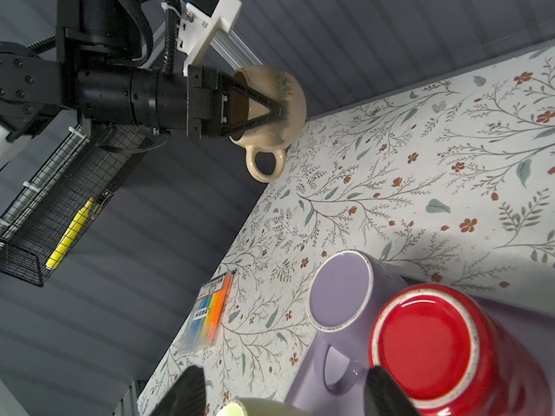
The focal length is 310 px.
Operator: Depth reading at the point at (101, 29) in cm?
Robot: 29.3 cm
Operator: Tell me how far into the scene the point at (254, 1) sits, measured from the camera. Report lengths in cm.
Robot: 62.2 cm
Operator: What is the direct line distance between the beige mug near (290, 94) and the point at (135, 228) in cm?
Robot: 49.5 cm
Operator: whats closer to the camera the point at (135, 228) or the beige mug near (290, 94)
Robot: the beige mug near (290, 94)
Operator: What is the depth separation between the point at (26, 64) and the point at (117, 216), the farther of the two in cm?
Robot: 40.4 cm
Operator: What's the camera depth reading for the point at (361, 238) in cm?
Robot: 41.5 cm
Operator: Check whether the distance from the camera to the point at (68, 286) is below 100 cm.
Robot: yes
